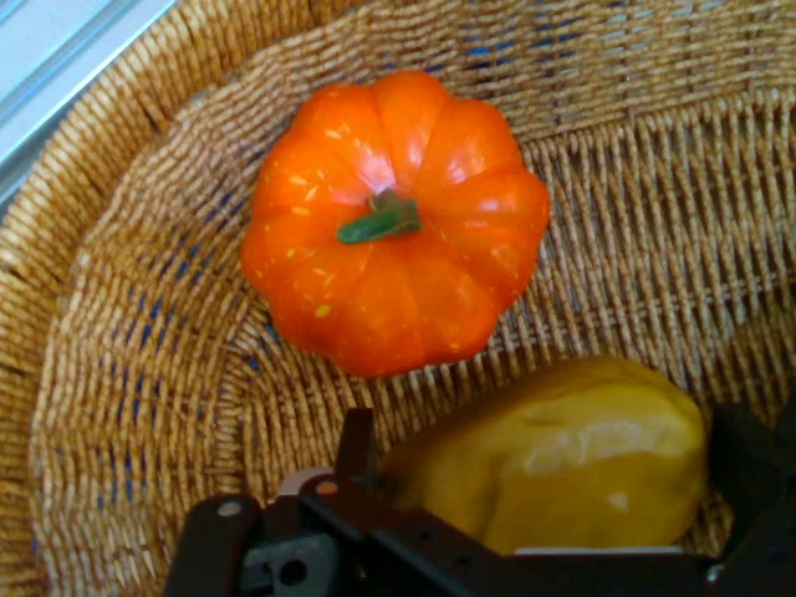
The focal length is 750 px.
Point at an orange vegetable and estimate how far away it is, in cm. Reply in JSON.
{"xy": [399, 210], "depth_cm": 17.7}
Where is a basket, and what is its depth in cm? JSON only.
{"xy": [156, 394], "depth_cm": 21.7}
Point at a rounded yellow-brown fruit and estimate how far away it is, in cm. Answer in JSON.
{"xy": [585, 454], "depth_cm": 17.4}
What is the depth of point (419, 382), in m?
0.23
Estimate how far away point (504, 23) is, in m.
0.22
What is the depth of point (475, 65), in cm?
22.9
